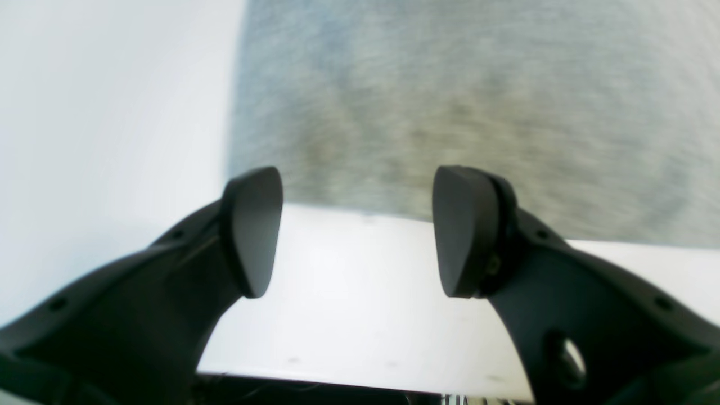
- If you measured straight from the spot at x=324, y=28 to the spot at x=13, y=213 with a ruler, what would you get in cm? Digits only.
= 21.8
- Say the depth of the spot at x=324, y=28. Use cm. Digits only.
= 19.7
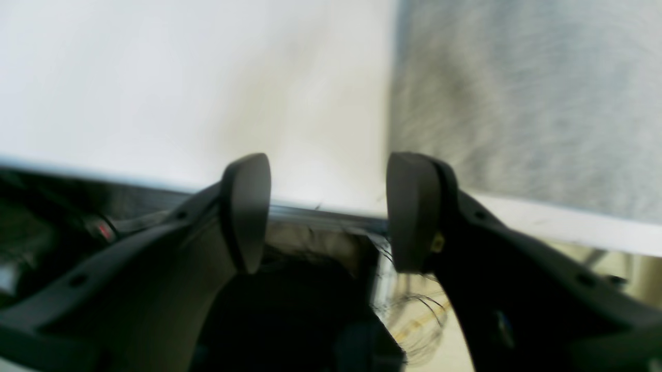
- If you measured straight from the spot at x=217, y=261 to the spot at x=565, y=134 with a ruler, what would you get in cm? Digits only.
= 21.9
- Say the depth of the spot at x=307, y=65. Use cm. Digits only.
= 15.4
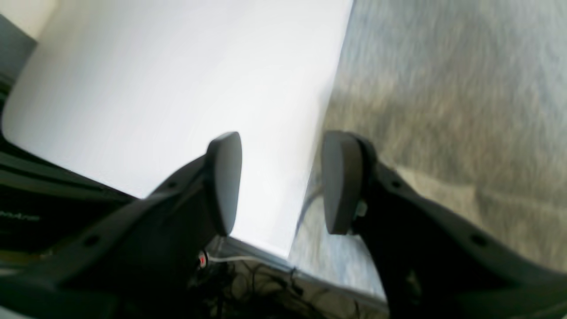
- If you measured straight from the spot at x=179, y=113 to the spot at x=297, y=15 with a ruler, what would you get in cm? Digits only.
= 15.9
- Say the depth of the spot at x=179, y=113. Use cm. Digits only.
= 25.3
